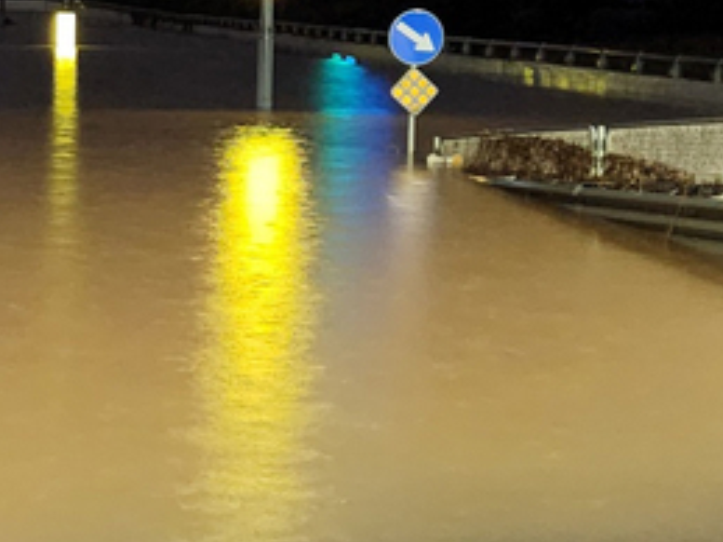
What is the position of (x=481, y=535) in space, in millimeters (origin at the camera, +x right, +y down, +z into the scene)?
(426, 946, 7395)

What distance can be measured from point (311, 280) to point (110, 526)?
6338 millimetres

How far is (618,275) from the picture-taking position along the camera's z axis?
46.5 feet

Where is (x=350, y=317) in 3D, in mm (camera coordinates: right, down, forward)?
(-69, 274, 12160)

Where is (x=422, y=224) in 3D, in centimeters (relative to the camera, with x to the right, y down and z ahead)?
(50, -38, 1688)

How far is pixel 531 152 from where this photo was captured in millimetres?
20353

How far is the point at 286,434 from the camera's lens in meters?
8.99

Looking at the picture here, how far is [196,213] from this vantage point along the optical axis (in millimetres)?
17206

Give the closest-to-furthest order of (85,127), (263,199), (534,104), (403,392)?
(403,392) → (263,199) → (85,127) → (534,104)

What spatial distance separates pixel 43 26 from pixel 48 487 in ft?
236

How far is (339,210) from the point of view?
58.4 feet

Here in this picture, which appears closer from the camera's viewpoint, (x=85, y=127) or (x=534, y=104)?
(x=85, y=127)

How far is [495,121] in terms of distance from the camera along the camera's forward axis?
1216 inches

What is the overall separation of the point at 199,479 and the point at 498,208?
1046 centimetres

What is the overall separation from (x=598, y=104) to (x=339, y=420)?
91.9 ft

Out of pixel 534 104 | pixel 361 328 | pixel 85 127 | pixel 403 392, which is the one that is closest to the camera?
pixel 403 392

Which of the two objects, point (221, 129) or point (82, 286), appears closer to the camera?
point (82, 286)

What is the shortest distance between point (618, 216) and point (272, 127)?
11405mm

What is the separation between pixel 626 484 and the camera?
27.0 feet

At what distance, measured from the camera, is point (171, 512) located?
7.56 m

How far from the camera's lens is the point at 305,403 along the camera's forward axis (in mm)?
9662

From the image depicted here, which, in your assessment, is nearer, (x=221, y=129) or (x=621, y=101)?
(x=221, y=129)

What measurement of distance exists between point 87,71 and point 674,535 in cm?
3754
